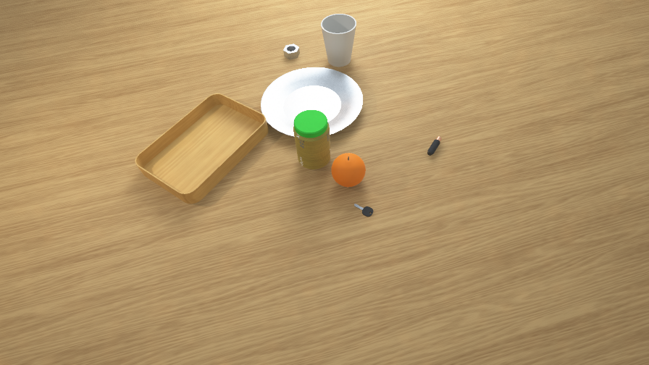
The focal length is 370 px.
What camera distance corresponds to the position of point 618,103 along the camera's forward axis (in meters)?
0.875

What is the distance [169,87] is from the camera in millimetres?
986

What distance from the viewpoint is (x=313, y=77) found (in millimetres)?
963

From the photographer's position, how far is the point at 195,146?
2.805 feet

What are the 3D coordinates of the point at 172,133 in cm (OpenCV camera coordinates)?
(-34.8, -11.1, 85.4)

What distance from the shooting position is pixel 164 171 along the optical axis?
817mm

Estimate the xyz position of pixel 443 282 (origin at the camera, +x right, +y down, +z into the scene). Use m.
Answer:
(0.206, 0.173, 0.647)

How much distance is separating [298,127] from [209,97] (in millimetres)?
306

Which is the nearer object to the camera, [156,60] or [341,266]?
[341,266]

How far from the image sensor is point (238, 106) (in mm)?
893

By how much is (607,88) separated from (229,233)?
943 mm

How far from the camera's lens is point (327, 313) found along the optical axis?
0.626 meters

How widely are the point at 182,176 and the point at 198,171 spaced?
35 mm

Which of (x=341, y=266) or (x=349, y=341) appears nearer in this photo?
(x=349, y=341)

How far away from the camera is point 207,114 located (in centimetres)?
91.4

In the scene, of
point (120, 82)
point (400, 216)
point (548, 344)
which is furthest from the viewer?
point (120, 82)

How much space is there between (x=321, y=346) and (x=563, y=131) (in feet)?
2.283

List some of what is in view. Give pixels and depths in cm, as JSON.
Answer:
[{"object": "jar", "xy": [312, 139], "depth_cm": 72.4}, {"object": "nut", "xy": [291, 51], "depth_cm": 101.6}, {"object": "cup", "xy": [338, 41], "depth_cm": 92.7}, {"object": "tray", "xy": [202, 147], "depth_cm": 85.3}]
